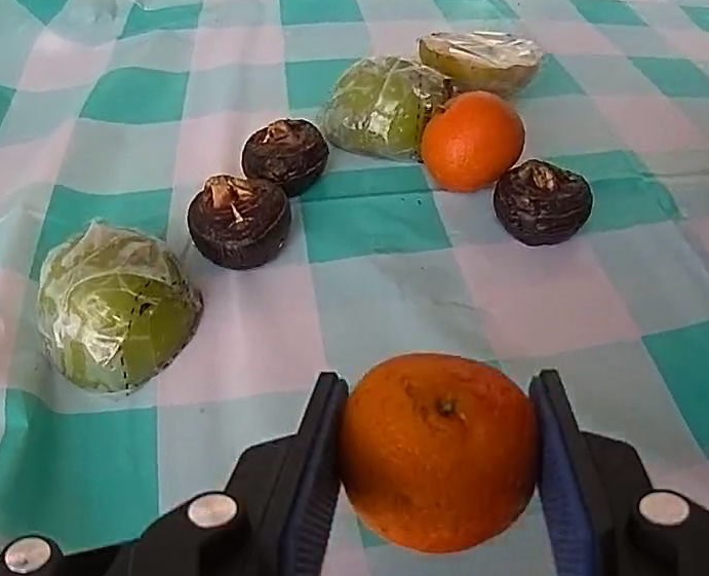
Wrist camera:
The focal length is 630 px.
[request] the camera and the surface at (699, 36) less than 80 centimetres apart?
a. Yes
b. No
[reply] a.
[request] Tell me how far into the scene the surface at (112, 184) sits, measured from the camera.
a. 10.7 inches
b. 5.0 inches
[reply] a.
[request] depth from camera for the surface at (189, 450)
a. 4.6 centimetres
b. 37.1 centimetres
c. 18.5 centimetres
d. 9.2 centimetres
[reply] c.
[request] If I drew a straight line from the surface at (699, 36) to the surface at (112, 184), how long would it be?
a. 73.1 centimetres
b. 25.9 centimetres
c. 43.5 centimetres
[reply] c.
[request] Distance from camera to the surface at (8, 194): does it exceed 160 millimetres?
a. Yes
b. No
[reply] a.
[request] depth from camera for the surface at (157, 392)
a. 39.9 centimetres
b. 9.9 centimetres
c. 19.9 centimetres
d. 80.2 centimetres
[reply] c.
